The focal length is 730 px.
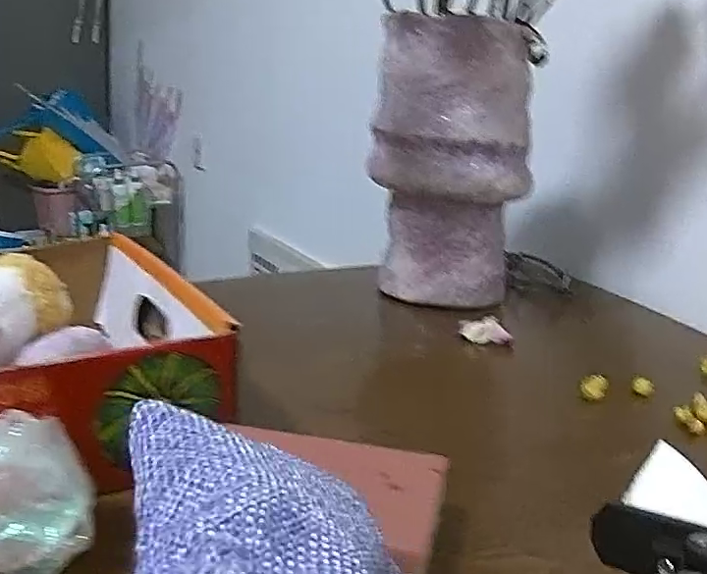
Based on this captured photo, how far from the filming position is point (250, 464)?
0.127 meters

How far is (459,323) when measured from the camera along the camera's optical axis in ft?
1.902

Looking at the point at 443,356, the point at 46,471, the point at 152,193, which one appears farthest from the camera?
the point at 152,193

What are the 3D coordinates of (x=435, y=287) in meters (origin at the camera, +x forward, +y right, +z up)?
(0.606, 0.067, 0.001)

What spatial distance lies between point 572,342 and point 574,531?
0.261 meters

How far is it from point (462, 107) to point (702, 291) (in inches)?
11.17

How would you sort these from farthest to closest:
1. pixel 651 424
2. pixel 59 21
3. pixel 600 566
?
pixel 59 21 > pixel 651 424 > pixel 600 566

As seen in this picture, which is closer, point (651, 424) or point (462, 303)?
point (651, 424)

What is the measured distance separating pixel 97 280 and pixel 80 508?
0.289 meters

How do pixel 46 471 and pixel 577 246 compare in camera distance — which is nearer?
pixel 46 471

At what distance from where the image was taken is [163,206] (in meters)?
2.037

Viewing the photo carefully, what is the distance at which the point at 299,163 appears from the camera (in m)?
1.401

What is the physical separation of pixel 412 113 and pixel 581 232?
11.32 inches

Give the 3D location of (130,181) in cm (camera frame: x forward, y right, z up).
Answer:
(191.8, -59.4, 30.0)

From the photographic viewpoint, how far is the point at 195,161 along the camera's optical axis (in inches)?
76.10

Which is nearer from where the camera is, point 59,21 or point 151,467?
point 151,467

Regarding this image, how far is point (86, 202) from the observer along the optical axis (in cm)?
205.6

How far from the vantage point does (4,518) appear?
0.233m

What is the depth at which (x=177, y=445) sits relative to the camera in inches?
5.18

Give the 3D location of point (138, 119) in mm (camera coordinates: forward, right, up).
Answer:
(2455, -730, 605)

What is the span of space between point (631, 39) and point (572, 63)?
0.285ft

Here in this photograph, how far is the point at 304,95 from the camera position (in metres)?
1.354

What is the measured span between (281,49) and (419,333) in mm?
1030
